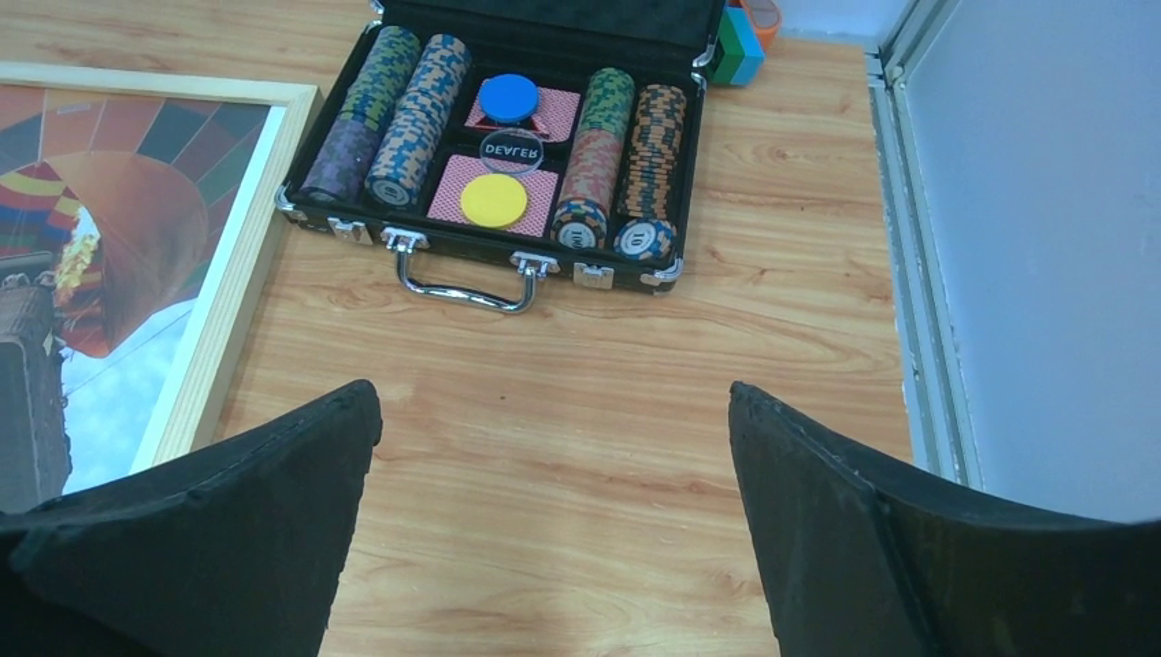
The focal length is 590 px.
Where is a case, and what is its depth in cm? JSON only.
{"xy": [542, 40], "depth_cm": 50.4}
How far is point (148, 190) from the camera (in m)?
0.455
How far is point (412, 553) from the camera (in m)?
0.359
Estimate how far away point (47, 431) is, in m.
0.373
